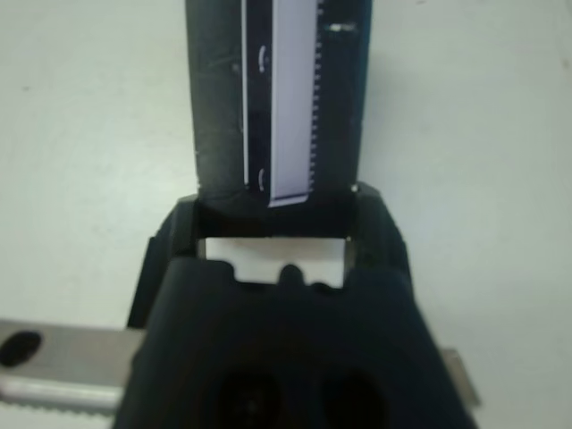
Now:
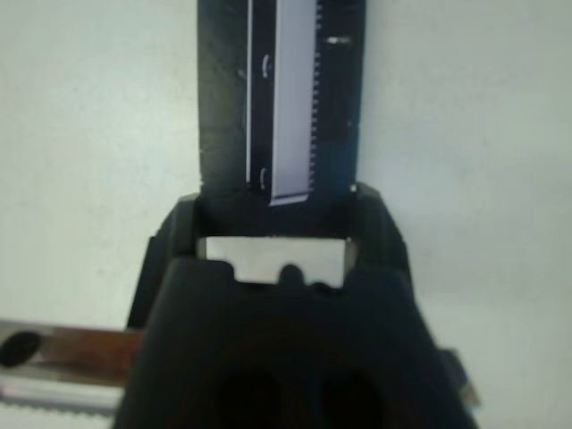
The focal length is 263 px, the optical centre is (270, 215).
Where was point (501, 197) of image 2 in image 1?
[456, 136]
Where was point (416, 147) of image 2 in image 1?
[379, 103]
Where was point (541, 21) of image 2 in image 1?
[464, 16]
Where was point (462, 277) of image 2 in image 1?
[436, 205]
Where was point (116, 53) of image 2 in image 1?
[154, 52]
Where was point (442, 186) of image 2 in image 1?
[405, 130]
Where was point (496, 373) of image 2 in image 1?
[492, 304]
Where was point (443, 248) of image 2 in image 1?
[414, 181]
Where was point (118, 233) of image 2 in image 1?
[135, 180]
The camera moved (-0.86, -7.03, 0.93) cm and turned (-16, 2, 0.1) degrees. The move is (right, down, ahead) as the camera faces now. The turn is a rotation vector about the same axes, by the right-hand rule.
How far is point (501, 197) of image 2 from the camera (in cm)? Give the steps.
Same point in image 1: (456, 136)
Lens distortion: small
Without the rotation = (456, 136) rotated by (16, -2, -0.1) degrees = (466, 49)
Shift in y = 49 - 197 = -148 px
Pixels from centre = 49 - 215 = -166 px
Depth = (focal length * move down - pixels from centre * move ahead) / shift = (263 * (-7.03) - (-166) * 0.93) / (-148) = (-1848.89 - (-154.38)) / (-148) = -1694.51 / (-148) = 11.4 cm
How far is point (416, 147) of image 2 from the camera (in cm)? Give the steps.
Same point in image 1: (379, 103)
Lens distortion: small
Without the rotation = (379, 103) rotated by (16, -2, -0.1) degrees = (387, 4)
Shift in y = 4 - 147 = -143 px
Pixels from centre = 4 - 215 = -211 px
Depth = (focal length * move down - pixels from centre * move ahead) / shift = (263 * (-7.03) - (-211) * 0.93) / (-143) = (-1848.89 - (-196.23)) / (-143) = -1652.66 / (-143) = 11.6 cm
